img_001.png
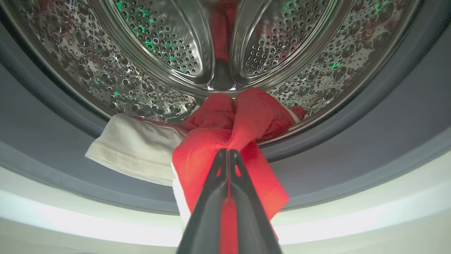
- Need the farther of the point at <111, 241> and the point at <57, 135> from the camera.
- the point at <111, 241>
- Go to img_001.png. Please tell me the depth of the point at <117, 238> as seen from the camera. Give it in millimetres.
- approximately 199 mm
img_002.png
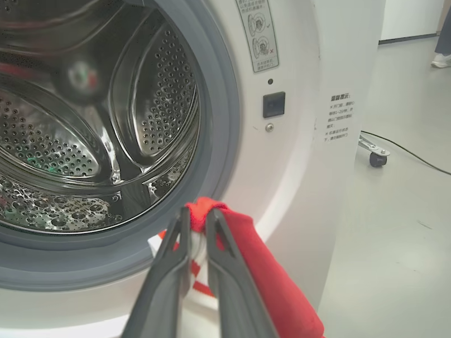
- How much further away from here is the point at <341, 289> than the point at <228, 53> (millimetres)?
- approximately 477 mm
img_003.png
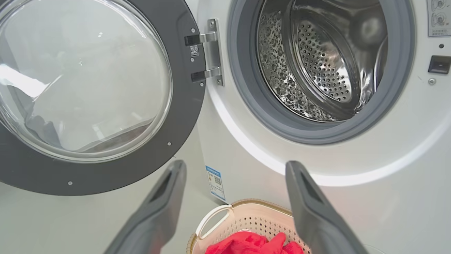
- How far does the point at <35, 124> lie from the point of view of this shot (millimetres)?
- approximately 407 mm
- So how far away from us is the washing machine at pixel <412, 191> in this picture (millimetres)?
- approximately 370 mm
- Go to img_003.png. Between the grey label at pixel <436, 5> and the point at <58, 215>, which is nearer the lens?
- the grey label at pixel <436, 5>
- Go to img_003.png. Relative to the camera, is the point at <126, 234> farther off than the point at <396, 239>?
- no
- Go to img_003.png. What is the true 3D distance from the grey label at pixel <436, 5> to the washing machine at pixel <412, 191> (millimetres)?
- approximately 249 mm
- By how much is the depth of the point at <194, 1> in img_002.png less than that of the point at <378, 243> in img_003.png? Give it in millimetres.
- 242 mm
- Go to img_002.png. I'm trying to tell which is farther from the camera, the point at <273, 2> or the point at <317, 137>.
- the point at <317, 137>
